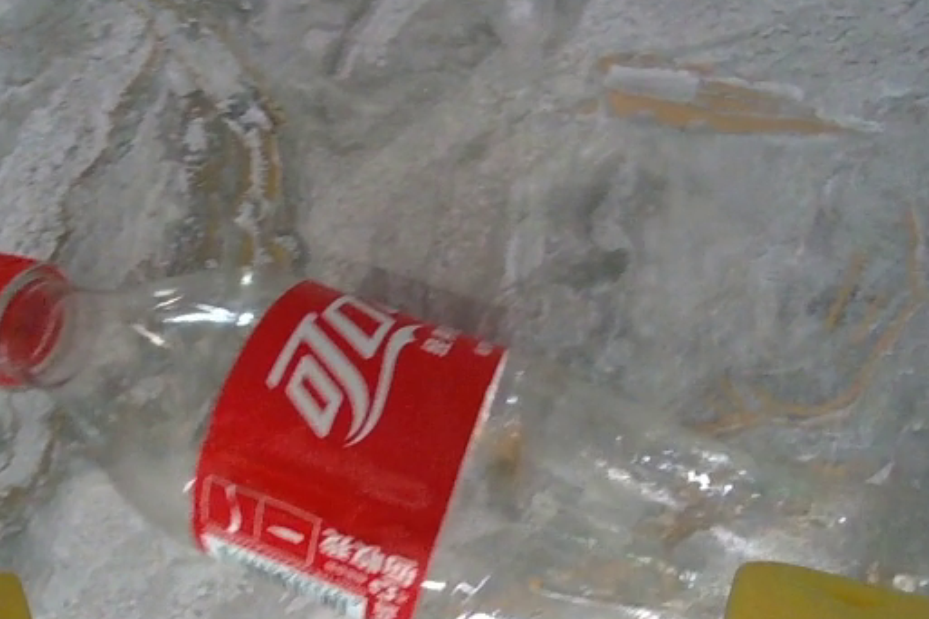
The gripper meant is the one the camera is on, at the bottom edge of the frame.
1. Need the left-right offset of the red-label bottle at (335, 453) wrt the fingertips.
left by 7 millimetres
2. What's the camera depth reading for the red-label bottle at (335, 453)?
123 millimetres
